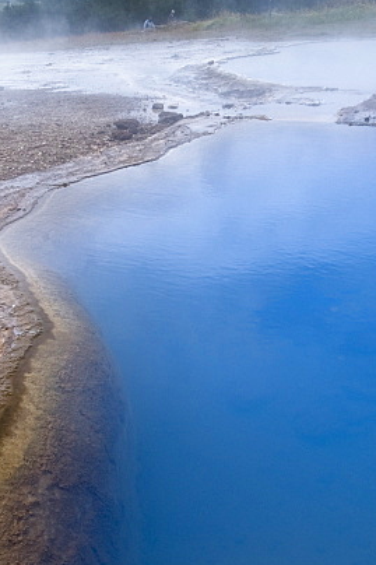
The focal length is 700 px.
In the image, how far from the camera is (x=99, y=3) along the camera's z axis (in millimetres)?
36855

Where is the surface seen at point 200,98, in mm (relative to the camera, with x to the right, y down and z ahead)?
(299, -3764, 14704)

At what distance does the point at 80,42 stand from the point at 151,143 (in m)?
19.7

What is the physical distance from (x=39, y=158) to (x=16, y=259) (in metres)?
3.86

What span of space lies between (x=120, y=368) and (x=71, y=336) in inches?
18.5

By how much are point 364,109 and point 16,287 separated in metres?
8.25

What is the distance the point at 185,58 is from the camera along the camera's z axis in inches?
839

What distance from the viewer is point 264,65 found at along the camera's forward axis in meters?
18.3

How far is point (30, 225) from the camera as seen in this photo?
7.78 meters

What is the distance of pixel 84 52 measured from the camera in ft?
83.3

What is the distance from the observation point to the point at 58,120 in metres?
12.8

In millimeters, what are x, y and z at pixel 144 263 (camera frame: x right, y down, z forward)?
(-405, -179, 6962)

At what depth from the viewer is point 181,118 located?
500 inches

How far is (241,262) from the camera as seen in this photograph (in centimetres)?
684

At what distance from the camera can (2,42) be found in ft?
107

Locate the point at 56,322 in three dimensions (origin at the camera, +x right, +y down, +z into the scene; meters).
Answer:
(-0.99, 0.31, 5.49)
